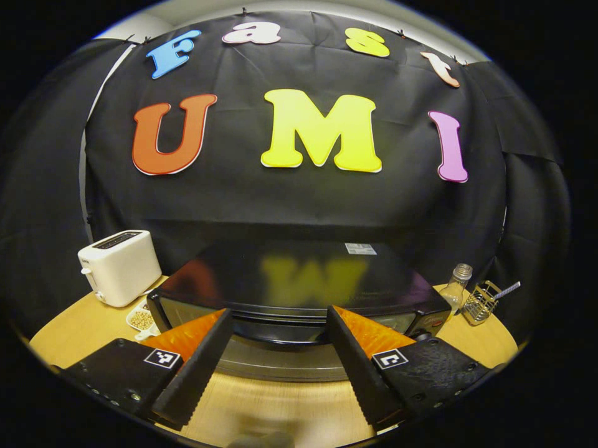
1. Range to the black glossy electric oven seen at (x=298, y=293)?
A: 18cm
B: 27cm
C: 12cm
A
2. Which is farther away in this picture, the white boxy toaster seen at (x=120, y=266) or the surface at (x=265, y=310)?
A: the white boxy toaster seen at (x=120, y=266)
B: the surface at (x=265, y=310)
A
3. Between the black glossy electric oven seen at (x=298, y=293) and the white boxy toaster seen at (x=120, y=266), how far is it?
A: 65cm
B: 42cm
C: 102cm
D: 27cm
B
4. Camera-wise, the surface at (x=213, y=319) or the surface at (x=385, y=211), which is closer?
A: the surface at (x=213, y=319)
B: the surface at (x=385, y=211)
A
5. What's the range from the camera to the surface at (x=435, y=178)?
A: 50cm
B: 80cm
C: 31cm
A
